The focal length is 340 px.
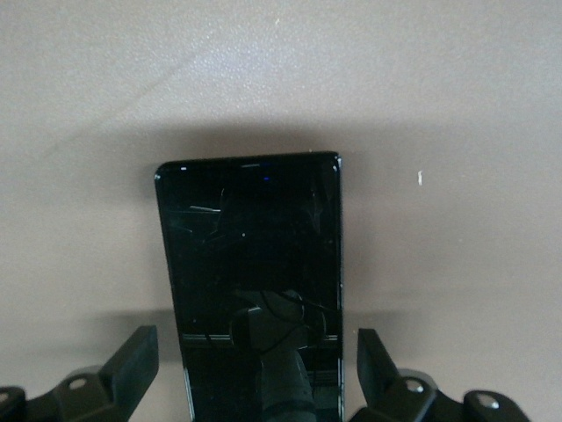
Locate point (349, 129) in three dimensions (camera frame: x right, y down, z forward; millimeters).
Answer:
(26, -32, 131)

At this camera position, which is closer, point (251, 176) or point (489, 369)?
point (251, 176)

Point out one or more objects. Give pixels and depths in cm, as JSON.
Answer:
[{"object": "phone", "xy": [250, 255], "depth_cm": 13.0}]

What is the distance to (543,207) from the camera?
143 mm

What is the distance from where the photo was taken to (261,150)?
0.433 ft

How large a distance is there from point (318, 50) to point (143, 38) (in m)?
0.06

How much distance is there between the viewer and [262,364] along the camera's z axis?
143 mm

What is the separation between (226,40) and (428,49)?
7.4 cm

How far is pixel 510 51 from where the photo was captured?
12.5cm

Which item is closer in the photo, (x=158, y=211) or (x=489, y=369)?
(x=158, y=211)

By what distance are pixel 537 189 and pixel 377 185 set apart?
0.07 m

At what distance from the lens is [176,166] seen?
4.76 inches

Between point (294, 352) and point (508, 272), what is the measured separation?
101 mm

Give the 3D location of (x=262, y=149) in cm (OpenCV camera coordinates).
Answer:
(-0.8, -2.4, 13.2)

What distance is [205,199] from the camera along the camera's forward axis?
12.4cm

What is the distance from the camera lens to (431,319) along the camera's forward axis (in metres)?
0.15

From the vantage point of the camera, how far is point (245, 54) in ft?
0.40
